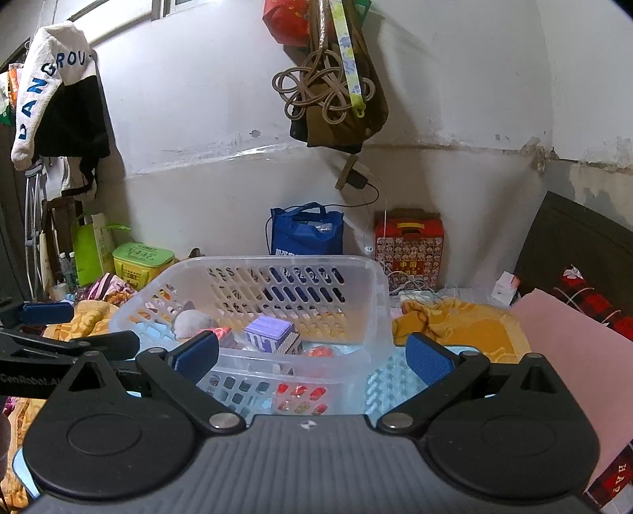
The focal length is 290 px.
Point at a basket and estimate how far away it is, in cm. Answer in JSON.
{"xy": [335, 299], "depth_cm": 37.6}
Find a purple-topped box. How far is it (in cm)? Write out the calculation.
Position in the image: (267, 332)
Edge pixels: (255, 345), (278, 319)
Size in pixels = √((278 - 255)² + (345 - 319)²) = 35 px
Actual size ≈ 4.7 cm
Depth = focal length × actual size / size in pixels = 290 × 4.7 / 35 = 38.9 cm
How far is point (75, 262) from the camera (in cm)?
96.8
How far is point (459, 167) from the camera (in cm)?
96.5
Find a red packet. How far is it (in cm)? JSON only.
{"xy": [287, 20], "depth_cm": 64.3}
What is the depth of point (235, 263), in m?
0.39
